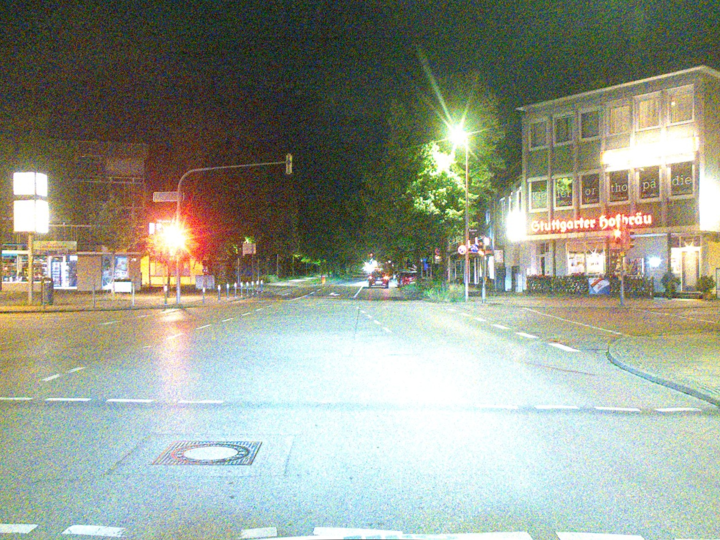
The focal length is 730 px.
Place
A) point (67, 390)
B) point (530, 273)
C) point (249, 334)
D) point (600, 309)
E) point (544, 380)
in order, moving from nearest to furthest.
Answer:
point (67, 390)
point (544, 380)
point (249, 334)
point (600, 309)
point (530, 273)

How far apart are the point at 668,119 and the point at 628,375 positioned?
27.3 metres

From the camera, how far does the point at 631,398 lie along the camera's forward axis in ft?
29.5

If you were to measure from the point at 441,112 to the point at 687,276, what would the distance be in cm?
1543

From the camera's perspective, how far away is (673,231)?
34.5 m

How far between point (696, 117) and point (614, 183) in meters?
10.1

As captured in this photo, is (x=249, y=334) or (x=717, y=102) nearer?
(x=249, y=334)

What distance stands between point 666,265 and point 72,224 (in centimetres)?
3867

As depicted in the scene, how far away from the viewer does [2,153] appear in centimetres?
4454

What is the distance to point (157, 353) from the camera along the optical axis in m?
13.1

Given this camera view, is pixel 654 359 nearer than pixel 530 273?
Yes

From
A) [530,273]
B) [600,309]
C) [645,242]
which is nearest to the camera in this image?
[600,309]

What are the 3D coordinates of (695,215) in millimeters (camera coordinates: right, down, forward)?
(15516, -2389, 33510)

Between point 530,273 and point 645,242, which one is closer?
point 645,242

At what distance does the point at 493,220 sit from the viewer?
51.8m

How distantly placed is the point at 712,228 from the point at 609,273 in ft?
17.4

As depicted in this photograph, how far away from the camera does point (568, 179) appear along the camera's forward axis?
1629 inches

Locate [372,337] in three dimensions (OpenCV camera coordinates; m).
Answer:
(0.30, 1.49, 16.92)

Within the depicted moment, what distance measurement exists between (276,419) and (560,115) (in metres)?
35.1

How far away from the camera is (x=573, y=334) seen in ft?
59.6

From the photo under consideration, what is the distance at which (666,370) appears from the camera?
1086 centimetres

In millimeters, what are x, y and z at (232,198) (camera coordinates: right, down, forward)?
(-10046, -5339, 57201)

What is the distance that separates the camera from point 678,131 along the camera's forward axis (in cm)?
3418
